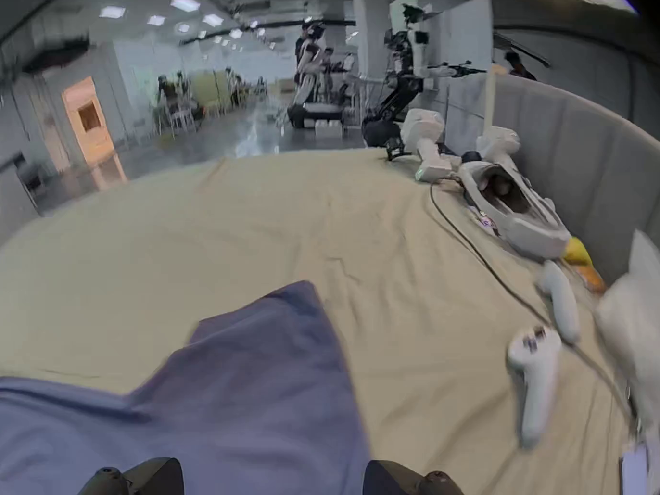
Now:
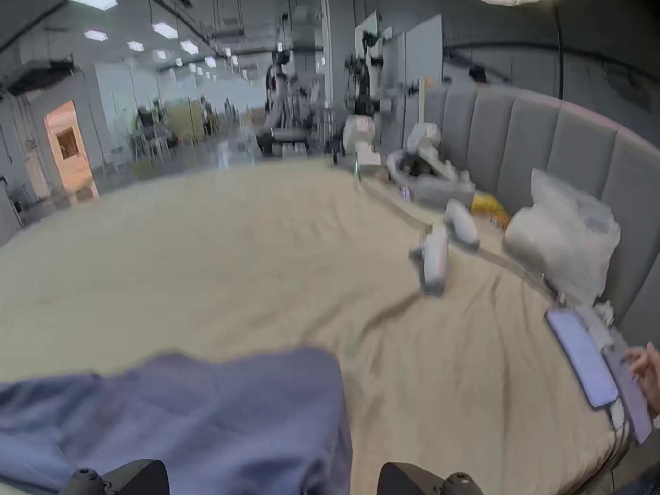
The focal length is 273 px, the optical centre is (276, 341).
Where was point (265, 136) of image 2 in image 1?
[296, 109]
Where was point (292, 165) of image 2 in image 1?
[336, 156]
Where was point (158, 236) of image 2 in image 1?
[156, 285]
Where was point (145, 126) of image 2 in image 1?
[168, 98]
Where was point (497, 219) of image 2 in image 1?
[586, 277]
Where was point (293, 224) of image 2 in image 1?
[349, 288]
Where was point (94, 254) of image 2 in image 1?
[78, 303]
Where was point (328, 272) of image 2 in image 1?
[402, 415]
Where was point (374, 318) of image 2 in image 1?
out of view
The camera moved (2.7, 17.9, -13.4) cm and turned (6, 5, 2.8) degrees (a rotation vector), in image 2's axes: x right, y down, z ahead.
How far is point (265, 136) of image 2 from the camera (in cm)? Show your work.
Match in image 1: (296, 109)
Lens distortion: too large to triangulate
Depth by eye ≈ 315.0 cm
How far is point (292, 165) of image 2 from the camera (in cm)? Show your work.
Match in image 1: (336, 156)
Lens distortion: too large to triangulate
Depth by eye ≈ 83.6 cm
